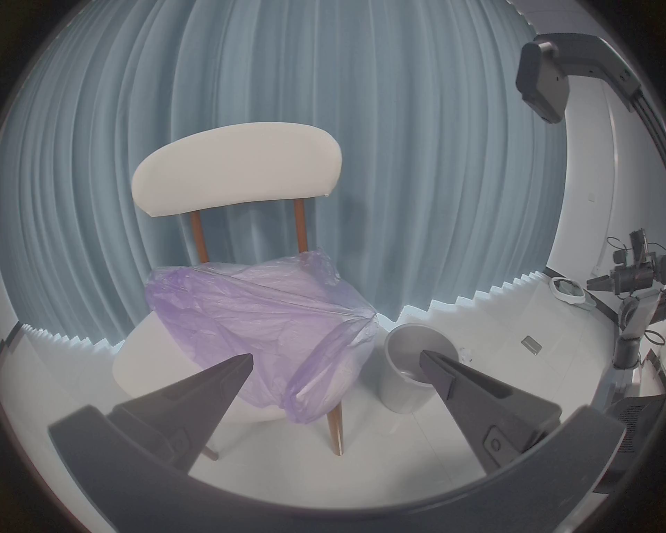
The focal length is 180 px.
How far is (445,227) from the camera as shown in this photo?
2.309ft

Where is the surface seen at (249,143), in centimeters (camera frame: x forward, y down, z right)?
(31.8, -26.4, -17.7)

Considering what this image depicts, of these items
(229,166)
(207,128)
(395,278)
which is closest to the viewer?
(229,166)

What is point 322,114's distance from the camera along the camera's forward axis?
0.47 m

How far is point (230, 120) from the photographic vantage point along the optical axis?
417 mm

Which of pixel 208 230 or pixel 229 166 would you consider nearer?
pixel 229 166

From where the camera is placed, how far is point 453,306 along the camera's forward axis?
38.61 inches

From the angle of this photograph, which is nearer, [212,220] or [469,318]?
[212,220]

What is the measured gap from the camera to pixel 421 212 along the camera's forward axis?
1.966 ft

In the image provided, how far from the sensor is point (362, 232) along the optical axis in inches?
23.99

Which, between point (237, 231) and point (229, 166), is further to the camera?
point (237, 231)

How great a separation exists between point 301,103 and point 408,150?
40.8 centimetres

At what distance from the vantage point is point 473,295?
980 millimetres

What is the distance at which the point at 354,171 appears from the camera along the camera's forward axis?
1.812 feet

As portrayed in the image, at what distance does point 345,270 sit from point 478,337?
79.4cm

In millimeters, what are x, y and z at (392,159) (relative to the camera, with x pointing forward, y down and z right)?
(577, -391, 218)

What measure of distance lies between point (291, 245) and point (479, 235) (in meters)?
0.94

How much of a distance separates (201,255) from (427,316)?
1.09 m

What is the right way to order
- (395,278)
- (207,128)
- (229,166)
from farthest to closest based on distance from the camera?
(395,278) > (207,128) > (229,166)

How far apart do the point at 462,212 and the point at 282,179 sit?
2.561 ft

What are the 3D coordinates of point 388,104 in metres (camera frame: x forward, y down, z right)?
(0.473, -0.561, 0.194)

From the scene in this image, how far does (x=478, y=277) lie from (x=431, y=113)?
93.8 centimetres

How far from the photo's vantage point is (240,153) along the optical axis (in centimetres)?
32.3
